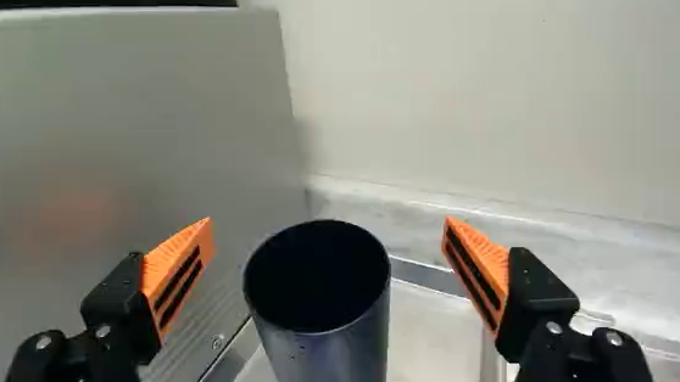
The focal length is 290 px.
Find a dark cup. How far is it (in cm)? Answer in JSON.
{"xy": [318, 277], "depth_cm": 22.7}
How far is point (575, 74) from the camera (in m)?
0.264
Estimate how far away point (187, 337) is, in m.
0.238
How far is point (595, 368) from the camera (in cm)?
9.7
